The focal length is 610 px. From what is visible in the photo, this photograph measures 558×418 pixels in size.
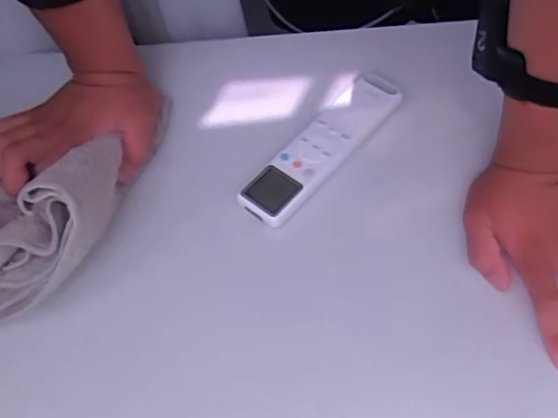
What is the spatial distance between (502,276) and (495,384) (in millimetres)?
74

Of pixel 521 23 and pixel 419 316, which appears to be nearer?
pixel 521 23

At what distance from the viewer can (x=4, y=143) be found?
509mm

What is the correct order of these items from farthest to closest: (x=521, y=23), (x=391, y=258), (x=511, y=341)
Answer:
1. (x=391, y=258)
2. (x=511, y=341)
3. (x=521, y=23)

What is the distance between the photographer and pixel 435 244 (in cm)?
47.8

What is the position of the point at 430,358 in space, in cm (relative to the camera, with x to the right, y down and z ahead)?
(10.9, 10.7, 43.6)

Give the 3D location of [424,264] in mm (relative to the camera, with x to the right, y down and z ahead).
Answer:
(114, 44, 472)

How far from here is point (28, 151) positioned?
0.50 meters

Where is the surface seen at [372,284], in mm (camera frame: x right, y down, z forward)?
(74, 58, 475)

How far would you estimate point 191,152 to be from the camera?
0.55m

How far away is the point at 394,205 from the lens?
1.639 ft

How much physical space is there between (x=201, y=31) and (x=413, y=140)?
316 mm

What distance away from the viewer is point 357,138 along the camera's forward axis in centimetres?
51.2

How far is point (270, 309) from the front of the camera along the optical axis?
47.8 centimetres

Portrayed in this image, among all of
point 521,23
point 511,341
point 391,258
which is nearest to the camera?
point 521,23

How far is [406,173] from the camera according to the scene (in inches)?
20.09

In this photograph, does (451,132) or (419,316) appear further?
(451,132)

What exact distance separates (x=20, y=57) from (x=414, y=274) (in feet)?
1.56

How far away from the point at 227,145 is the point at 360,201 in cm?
13.0

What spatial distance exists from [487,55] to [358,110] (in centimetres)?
13.3

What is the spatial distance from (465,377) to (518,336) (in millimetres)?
48

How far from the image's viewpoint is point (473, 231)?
0.44m

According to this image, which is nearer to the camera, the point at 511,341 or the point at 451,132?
the point at 511,341
